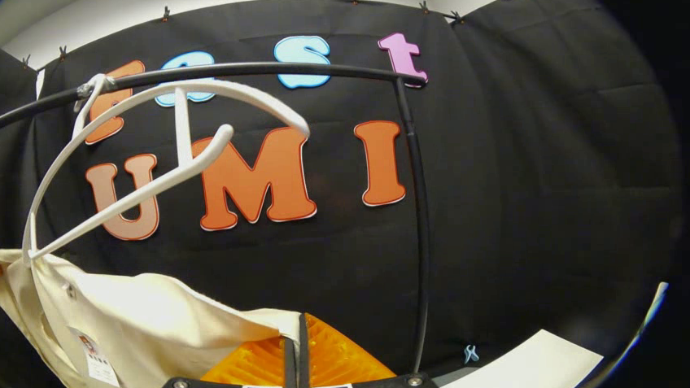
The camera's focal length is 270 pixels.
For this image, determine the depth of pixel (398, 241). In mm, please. 838mm
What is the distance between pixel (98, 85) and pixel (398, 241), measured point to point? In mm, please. 865mm
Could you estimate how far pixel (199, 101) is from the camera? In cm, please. 67.4cm
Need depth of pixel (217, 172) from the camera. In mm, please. 692mm
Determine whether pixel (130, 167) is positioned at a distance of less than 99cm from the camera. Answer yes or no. yes
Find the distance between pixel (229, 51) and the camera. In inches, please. 28.0in
